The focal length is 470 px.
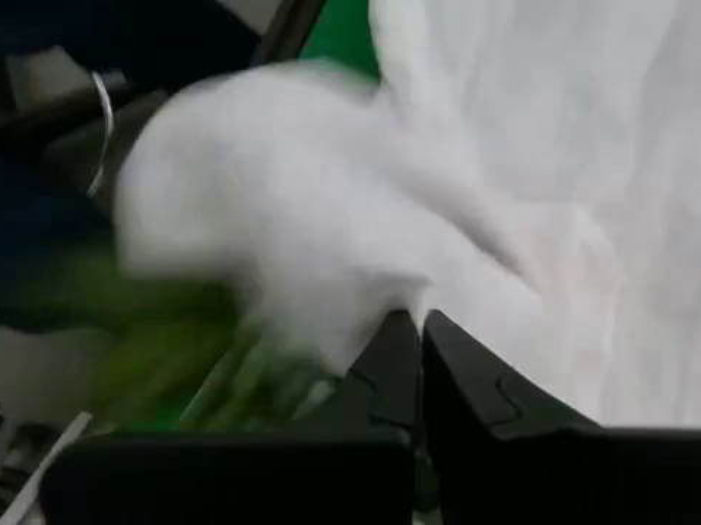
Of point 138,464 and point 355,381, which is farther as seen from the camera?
point 355,381

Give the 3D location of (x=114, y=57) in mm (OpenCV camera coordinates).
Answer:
(-224, -195, 453)

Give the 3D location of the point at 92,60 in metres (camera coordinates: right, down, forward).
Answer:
(-0.242, -0.190, 0.449)

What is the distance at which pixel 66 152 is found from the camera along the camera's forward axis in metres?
0.922

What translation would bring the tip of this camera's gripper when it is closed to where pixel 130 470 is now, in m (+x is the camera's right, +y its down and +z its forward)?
(-0.030, -0.004, -0.075)

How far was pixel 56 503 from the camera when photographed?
35mm

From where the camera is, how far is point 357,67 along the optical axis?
268 mm

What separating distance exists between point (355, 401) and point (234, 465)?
33mm

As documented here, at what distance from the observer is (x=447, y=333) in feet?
0.302

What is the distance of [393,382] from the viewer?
0.072 m

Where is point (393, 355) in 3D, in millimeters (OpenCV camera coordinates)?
(8, 16, 82)

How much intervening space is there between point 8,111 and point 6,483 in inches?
33.66

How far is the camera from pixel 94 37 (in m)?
0.433

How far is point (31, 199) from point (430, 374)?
46.1 centimetres

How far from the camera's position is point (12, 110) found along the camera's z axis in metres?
0.940

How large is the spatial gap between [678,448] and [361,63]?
0.268 metres

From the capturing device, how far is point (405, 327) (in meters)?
0.096

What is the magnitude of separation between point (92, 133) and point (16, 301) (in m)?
0.621

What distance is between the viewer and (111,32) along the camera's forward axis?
1.434 ft

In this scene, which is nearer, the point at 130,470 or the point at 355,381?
the point at 130,470

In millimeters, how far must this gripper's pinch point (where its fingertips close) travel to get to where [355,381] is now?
39
